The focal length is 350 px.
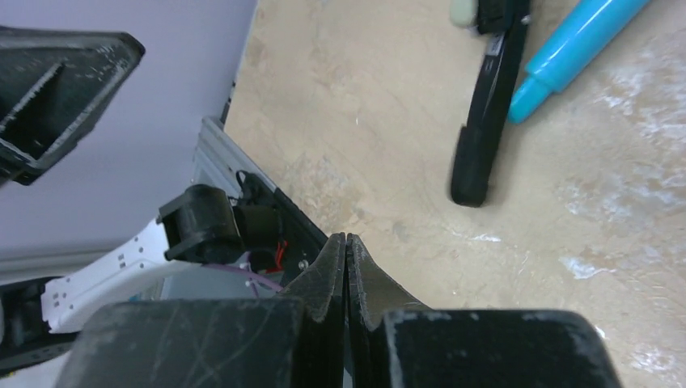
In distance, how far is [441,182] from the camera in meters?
0.334

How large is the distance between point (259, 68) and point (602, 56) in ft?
1.465

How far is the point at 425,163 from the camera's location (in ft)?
1.134

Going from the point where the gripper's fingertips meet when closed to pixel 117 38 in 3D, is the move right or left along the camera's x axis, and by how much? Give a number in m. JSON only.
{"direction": "left", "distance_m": 0.111}

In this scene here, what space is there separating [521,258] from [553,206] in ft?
0.160

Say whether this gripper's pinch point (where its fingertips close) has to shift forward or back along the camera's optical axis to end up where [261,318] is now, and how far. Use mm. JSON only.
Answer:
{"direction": "back", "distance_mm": 116}

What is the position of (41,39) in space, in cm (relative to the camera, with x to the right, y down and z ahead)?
(-14.4, -7.5, 16.3)

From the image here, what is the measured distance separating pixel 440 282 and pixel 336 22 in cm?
32.6

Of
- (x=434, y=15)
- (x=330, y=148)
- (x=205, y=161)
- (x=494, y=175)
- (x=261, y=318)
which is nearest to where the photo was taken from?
(x=261, y=318)

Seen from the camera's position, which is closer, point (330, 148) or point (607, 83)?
point (607, 83)

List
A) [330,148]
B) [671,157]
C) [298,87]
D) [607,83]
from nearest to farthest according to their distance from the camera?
[671,157] < [607,83] < [330,148] < [298,87]

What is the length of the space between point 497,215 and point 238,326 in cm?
29.8

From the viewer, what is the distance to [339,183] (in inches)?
16.82

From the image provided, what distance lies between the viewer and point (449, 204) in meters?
0.328

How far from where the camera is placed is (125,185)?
0.626m

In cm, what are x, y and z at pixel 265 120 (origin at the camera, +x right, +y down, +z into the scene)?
(-12.7, -11.8, 53.2)

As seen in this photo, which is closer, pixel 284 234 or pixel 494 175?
pixel 494 175

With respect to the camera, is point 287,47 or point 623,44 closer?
point 623,44

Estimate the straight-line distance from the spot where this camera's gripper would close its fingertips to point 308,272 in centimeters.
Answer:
5.1

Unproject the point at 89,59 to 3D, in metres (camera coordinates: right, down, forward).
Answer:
(-0.128, -0.068, 0.170)

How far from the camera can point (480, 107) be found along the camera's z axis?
10.62 inches

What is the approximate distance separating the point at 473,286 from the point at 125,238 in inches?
26.17

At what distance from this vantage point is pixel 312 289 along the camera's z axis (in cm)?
8.5

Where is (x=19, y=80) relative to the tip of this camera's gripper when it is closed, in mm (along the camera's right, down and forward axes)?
(-157, -83, 19)

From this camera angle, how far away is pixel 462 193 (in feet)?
0.940

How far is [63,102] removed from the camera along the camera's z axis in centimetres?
17.6

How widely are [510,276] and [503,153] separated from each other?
10.3 cm
